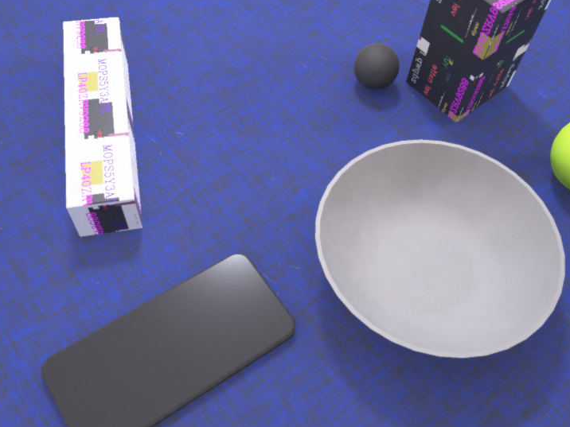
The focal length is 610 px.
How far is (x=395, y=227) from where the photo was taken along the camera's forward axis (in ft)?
1.535

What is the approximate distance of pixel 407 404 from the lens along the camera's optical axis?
1.310 ft

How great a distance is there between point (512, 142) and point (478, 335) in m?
0.199

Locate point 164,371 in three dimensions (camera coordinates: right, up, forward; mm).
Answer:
(-78, -103, 396)

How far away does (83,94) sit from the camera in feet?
1.567

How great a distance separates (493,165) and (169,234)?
0.247 metres

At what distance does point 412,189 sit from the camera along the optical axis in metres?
0.473

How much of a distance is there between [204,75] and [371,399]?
31.7 cm

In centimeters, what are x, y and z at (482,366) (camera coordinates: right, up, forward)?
(13.5, -10.6, 41.5)

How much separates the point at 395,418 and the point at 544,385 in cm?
10.8

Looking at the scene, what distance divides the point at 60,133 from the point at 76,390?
221mm

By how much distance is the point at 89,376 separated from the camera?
15.43 inches

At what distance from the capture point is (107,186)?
0.432 meters

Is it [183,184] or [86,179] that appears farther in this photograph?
[183,184]

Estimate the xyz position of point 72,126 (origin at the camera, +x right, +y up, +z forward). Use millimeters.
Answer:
(-158, 65, 460)

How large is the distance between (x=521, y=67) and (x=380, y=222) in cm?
23.6

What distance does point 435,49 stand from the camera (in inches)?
19.94

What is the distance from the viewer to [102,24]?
52.1 cm

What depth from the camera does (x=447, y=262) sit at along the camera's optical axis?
0.454m
